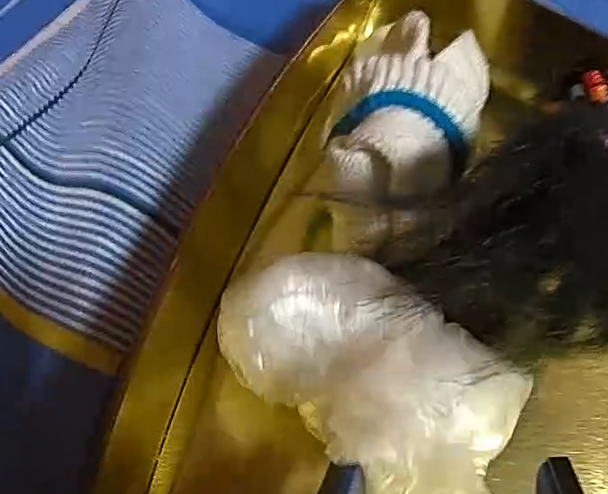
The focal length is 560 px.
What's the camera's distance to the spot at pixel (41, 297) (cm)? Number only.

15.8

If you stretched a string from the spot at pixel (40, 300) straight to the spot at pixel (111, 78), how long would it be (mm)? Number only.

97

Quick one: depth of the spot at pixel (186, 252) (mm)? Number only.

120

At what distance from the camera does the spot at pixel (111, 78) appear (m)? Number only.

0.209

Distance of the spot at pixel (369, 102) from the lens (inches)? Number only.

6.0

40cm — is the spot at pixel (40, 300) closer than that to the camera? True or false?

true

